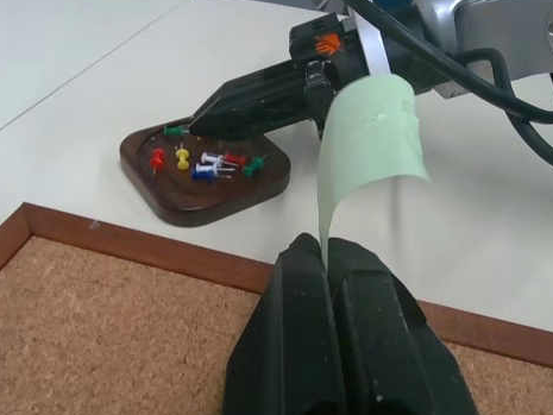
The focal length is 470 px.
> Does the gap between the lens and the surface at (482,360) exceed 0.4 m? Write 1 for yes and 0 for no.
0
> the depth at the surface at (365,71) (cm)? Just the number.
22.6
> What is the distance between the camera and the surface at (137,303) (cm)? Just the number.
20.1
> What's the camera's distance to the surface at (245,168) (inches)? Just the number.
10.5
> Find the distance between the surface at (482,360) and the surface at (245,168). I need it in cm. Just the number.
15.4
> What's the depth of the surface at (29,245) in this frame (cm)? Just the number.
22.1
